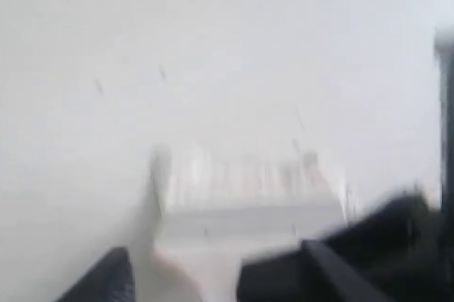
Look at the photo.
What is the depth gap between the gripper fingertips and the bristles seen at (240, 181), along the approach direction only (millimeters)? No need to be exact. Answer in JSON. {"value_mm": 144}
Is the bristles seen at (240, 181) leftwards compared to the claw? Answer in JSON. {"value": false}
